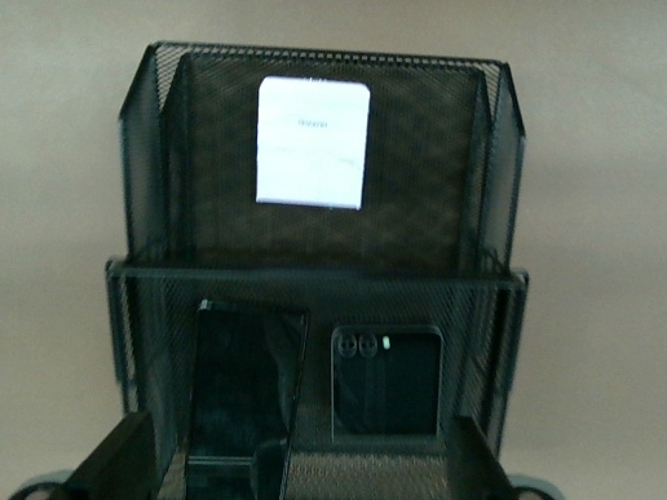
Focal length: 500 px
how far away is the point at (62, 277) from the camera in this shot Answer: 45.4 cm
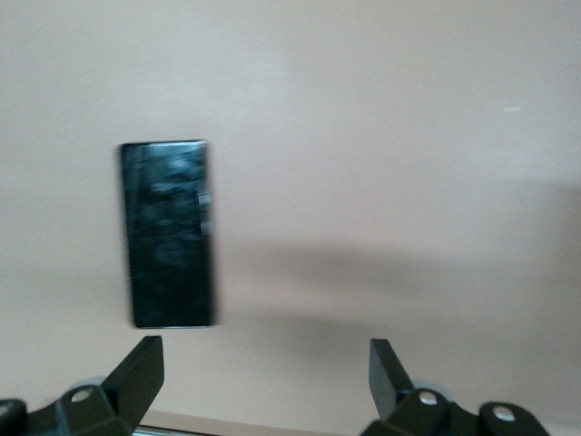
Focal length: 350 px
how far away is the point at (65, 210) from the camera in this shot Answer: 29.9 cm
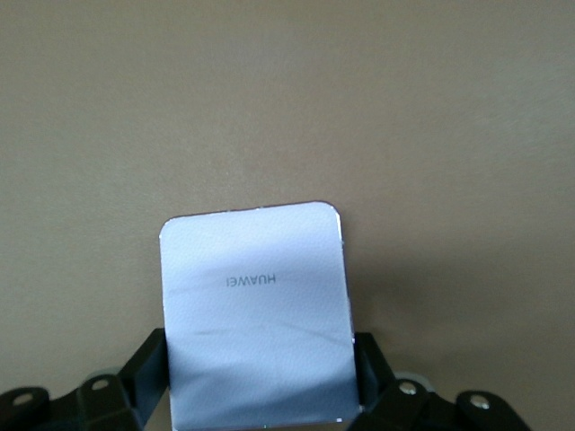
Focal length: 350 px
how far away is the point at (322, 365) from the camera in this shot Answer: 13.4 cm
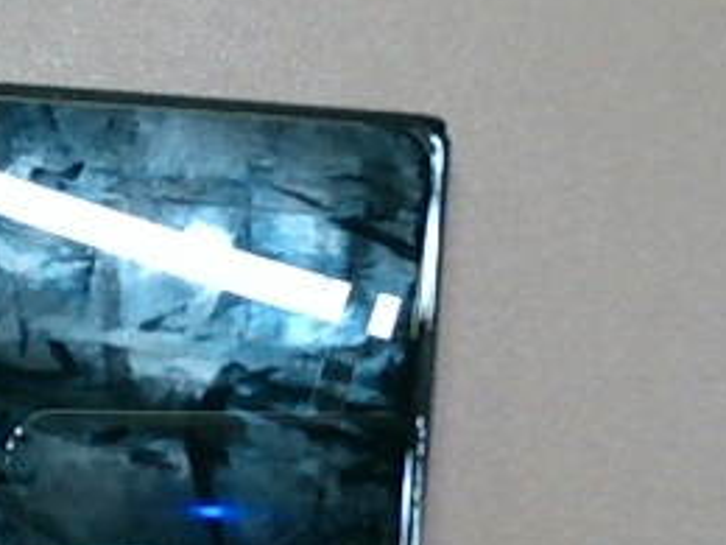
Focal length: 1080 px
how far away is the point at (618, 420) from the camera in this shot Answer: 16.5 cm
